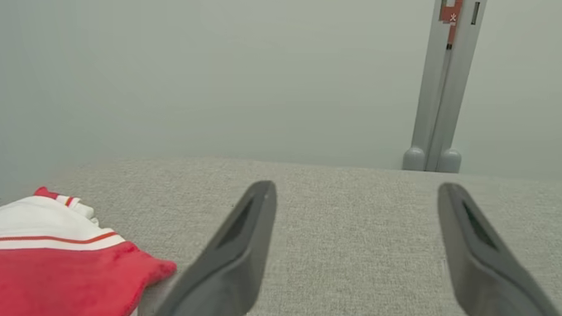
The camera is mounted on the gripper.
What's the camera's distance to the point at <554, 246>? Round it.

28 centimeters.

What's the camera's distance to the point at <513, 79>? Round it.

64 centimeters.

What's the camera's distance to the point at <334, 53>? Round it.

66 centimeters.

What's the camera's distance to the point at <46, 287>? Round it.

21 centimeters.

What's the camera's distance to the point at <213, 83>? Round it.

71 centimeters.

